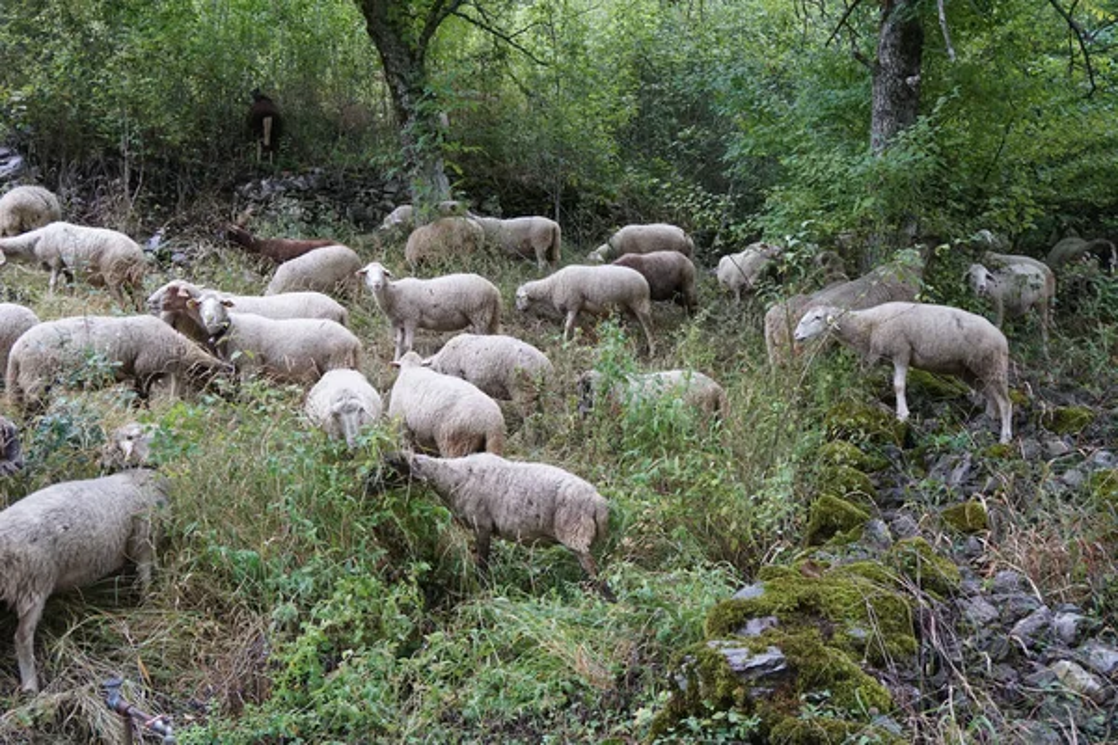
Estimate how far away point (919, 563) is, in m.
5.203
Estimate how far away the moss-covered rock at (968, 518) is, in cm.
612.5
